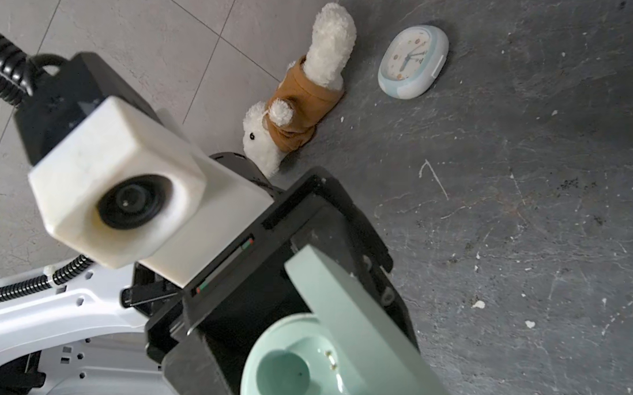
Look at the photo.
### Say the depth of point (360, 168). Reply in plain English.
Roughly 628 millimeters.

### Depth of point (588, 391) from the viewer? Reply in plain English.
It's roughly 350 millimeters from the lens.

### Is point (326, 84) or is point (473, 205) the farther one from the camera? Reply in plain English.
Point (326, 84) is more distant.

